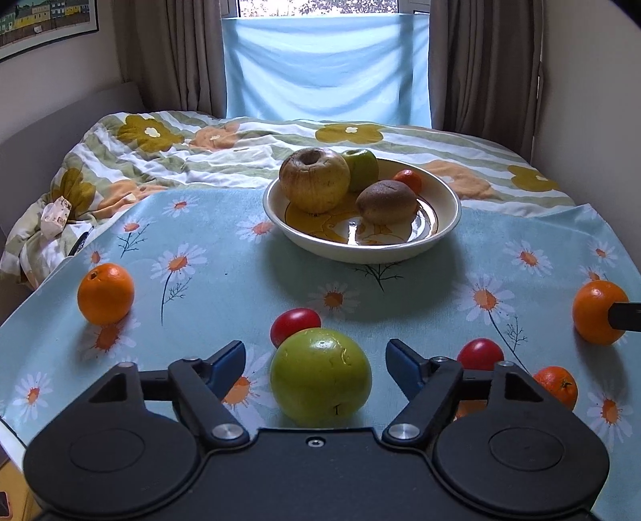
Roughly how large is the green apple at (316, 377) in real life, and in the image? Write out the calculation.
True size ≈ 5.0 cm
Edges: (273, 396), (366, 356)
Apparent size = sqrt((366 - 273)^2 + (396 - 356)^2) = 101 px
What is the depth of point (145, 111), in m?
1.350
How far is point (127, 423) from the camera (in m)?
0.056
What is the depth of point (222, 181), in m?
0.850
